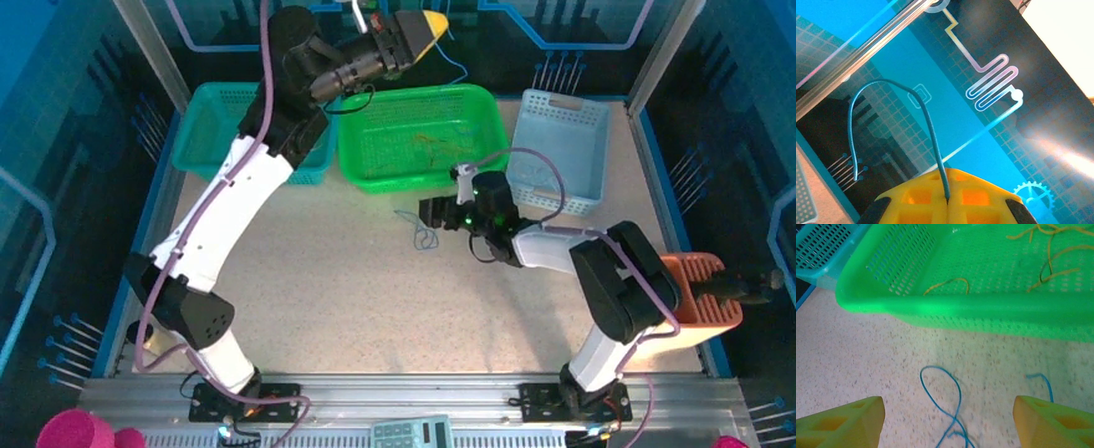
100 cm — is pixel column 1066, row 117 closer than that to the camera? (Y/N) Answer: Y
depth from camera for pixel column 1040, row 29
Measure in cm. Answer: The depth is 77.4 cm.
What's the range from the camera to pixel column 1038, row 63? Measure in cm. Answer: Estimated at 62.2 cm.
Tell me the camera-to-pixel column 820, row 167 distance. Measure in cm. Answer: Estimated at 70.7 cm.
